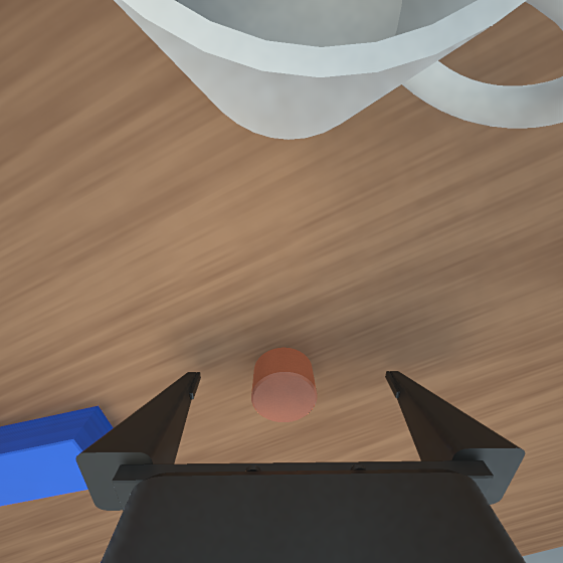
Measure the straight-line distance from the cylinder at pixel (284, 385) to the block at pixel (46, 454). 5.2 inches
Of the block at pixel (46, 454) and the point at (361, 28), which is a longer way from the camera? The block at pixel (46, 454)
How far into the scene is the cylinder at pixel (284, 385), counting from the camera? 5.3 inches
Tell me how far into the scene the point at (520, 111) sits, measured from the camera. 2.8 inches
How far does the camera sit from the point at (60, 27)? 3.9 inches
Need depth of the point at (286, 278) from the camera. 5.4 inches
